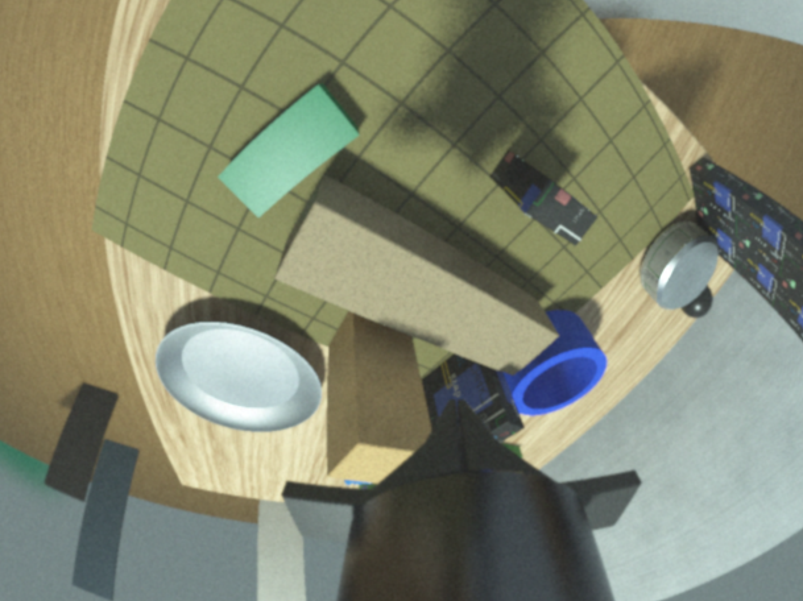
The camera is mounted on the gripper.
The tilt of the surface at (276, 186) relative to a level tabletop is 0 deg.
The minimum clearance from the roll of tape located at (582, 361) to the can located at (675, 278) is 0.07 m.
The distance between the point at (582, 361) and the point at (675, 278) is 0.12 m.
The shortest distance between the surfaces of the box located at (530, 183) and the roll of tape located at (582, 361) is 0.11 m.
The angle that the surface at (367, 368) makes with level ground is 90 deg.
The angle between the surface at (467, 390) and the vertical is 0 deg.
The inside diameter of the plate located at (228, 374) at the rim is 0.15 m.
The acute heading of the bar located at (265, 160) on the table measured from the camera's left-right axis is 35 deg.
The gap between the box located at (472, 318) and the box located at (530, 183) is 0.05 m.
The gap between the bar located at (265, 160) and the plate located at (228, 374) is 0.09 m.
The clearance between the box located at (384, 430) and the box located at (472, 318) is 0.02 m.
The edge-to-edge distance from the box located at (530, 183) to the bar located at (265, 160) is 0.09 m.
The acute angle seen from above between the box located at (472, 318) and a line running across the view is 34 deg.
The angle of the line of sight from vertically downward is 40 deg.
